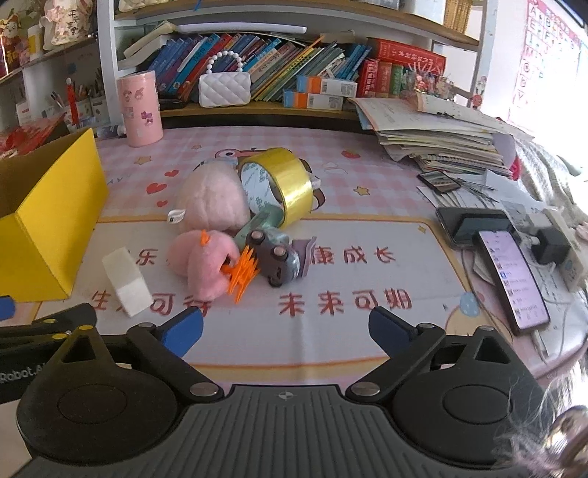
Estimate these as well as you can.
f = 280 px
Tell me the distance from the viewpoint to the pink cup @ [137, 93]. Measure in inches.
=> approx. 17.2 in
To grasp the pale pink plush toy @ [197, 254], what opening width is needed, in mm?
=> approx. 55 mm
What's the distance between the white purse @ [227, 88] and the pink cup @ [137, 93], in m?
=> approx. 0.213 m
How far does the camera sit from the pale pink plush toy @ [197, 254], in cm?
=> approx. 22.8 cm
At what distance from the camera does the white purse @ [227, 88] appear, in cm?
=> approx. 56.1 cm
